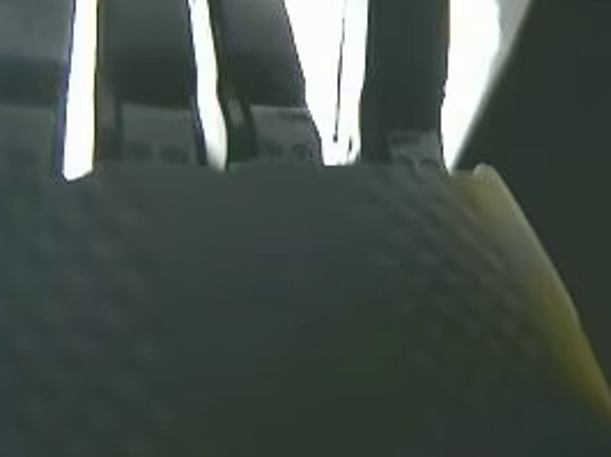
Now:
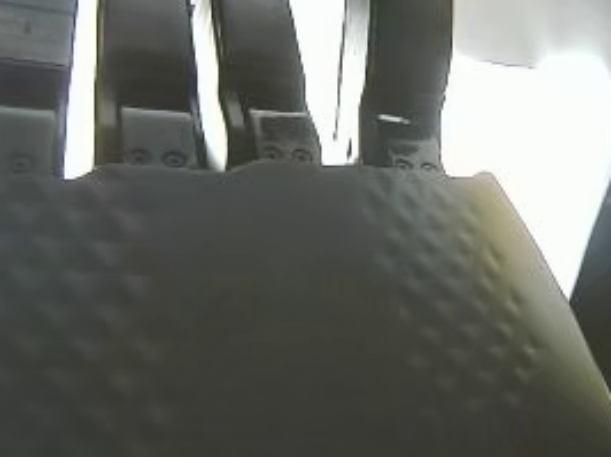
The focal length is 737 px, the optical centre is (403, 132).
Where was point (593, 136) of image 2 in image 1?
[473, 59]
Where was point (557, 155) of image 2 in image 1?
hidden
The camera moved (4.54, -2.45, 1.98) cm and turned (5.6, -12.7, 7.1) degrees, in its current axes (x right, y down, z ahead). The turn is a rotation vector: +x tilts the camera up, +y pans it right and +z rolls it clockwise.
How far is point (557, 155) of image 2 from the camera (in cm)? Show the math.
Same point in image 1: hidden, so can't triangulate
Depth by eye ≈ 65.0 cm
